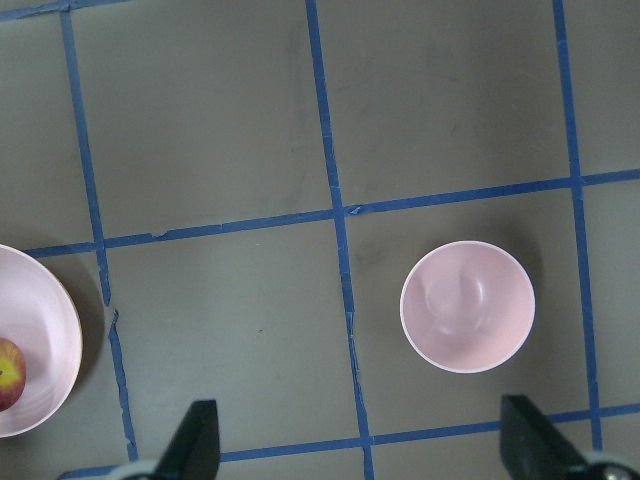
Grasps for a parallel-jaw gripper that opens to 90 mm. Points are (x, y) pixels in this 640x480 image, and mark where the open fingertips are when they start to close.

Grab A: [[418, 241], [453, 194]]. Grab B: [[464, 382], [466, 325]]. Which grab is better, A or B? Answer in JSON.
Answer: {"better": "B", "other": "finger_hits_object"}

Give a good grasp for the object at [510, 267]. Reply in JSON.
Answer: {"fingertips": [[471, 288], [511, 244]]}

